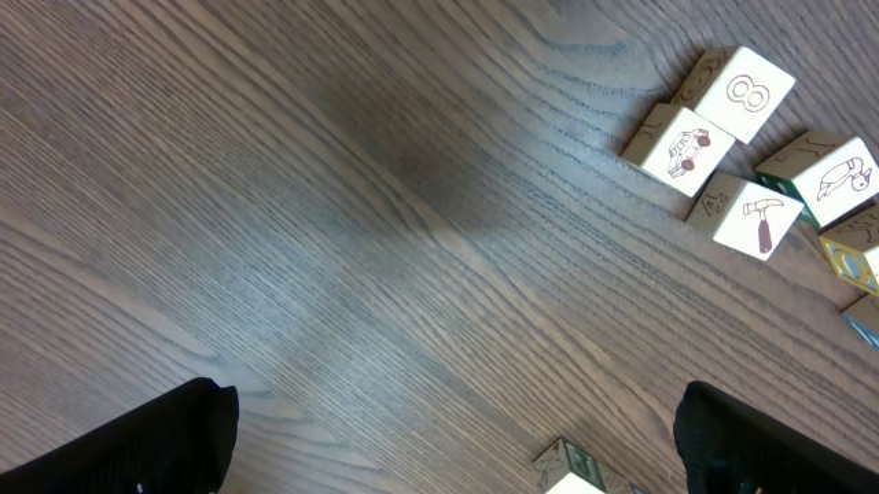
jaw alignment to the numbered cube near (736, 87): right 4.9 inches, up 2.0 inches
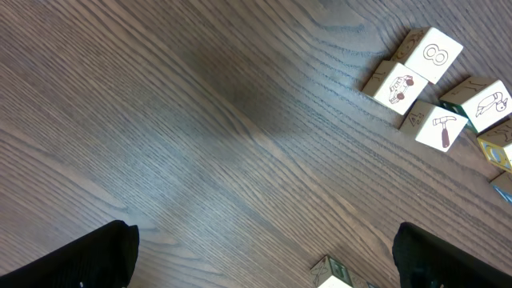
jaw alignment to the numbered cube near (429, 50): right 4.9 inches, up 2.0 inches
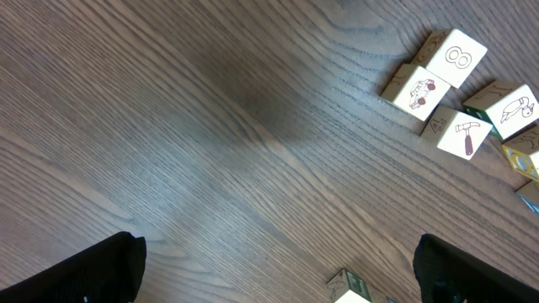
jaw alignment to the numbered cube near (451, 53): right 4.9 inches, up 2.0 inches
